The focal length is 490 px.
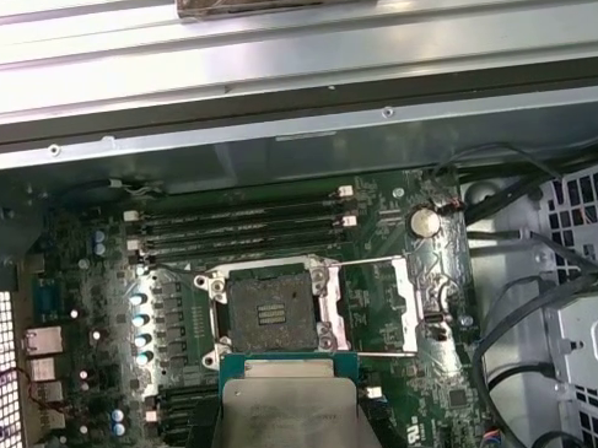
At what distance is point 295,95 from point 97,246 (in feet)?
0.66

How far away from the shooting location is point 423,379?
0.34 meters

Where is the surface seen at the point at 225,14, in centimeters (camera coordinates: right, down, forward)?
(-5.8, -16.5, 38.2)

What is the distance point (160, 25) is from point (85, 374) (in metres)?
0.27

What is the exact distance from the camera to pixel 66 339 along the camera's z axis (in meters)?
0.31

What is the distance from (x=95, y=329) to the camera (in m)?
0.32

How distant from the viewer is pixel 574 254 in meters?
0.34

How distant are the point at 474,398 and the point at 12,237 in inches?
12.38

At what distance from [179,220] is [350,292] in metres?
0.13

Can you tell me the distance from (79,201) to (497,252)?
0.982 ft

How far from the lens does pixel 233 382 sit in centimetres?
15.4

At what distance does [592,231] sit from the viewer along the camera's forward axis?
31.8cm

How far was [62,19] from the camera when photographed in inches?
14.67

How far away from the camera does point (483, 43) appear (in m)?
0.39

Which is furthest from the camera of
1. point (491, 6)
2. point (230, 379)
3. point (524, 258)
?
point (491, 6)

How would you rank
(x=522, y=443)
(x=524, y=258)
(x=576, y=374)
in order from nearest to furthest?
(x=576, y=374) < (x=522, y=443) < (x=524, y=258)

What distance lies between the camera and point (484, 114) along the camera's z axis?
211 millimetres

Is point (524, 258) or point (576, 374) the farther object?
point (524, 258)

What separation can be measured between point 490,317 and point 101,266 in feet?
0.92

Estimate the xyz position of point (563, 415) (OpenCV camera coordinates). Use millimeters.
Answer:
(189, 138, 359)

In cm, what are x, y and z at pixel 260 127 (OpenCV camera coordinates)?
(-1.6, -4.0, 20.0)

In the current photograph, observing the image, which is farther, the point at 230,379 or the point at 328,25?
the point at 328,25

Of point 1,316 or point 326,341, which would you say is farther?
point 326,341
